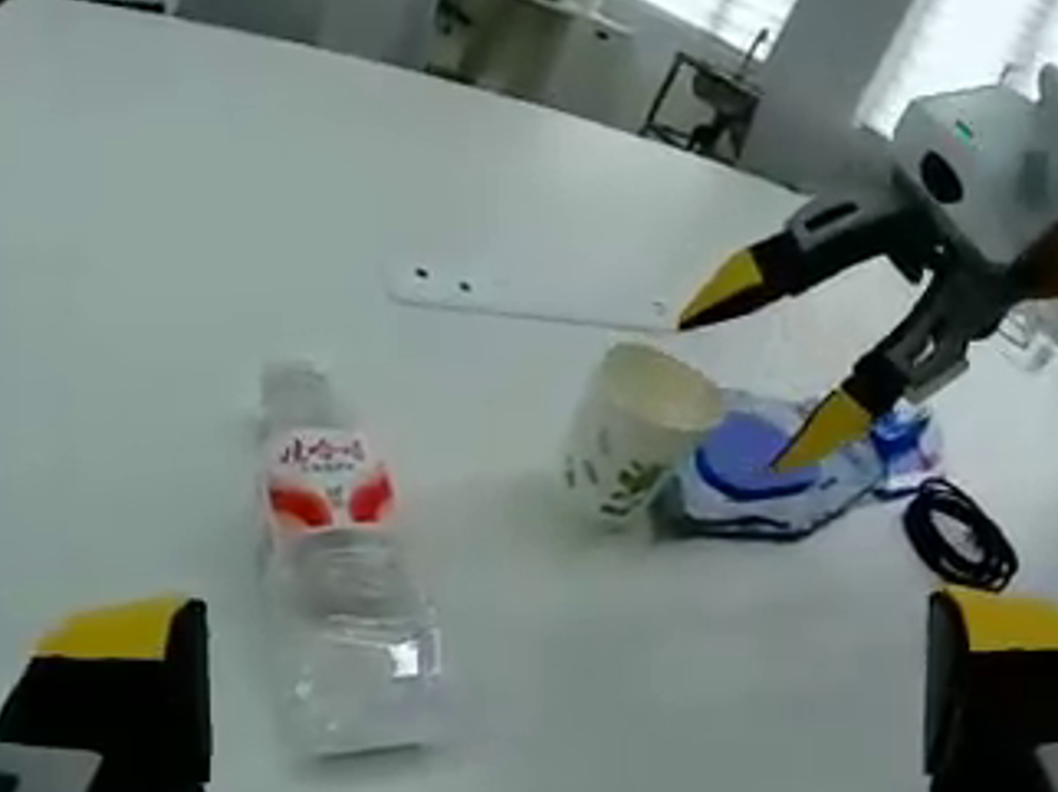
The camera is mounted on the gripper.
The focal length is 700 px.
object length the paper cup @ (648, 409) - 89 millimetres
the paper cup @ (648, 409) width across - 54 millimetres
depth reading for the paper cup @ (648, 409) - 320 millimetres
